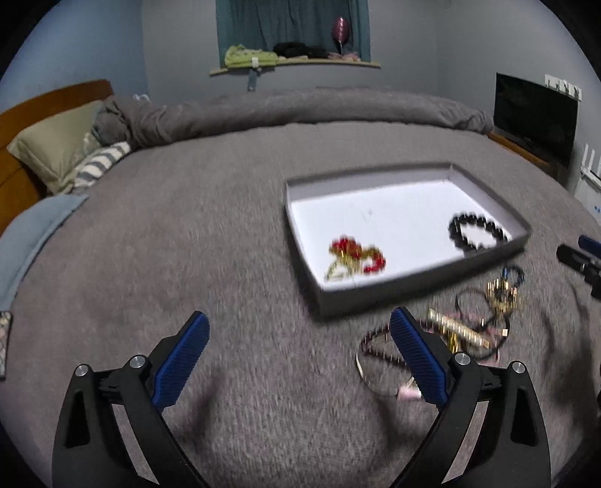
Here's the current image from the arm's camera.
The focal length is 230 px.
How far apart are the surface at <239, 209> and the surface at <400, 346> in real space, point to point? No need to be exact. Don't use digits.
Answer:
Two hundred sixty-five millimetres
How far apart are the surface at <362, 80> and the surface at <180, 285> in real space, point to point? No need to be exact. Don't use digits.
Answer:
Two thousand three hundred sixty-six millimetres
Please identify which of the surface at <239, 209> and the surface at <362, 80> is nearest the camera.
Answer:
The surface at <239, 209>
The surface at <153, 89> nearer to the lens than the surface at <180, 285>? Write 1 for yes and 0 for no.
Answer:
0
Give me the range from the camera to the surface at <400, 346>. No need to be exact. Don't use digits.
Answer:
Ninety-five millimetres
For the surface at <466, 176> and the surface at <116, 260>, which is farther from the camera?
Answer:
The surface at <466, 176>
What distance separates the surface at <466, 176> from the surface at <153, 89>? No need to be exact. Don't use digits.
Answer:
Two thousand four hundred sixty-two millimetres
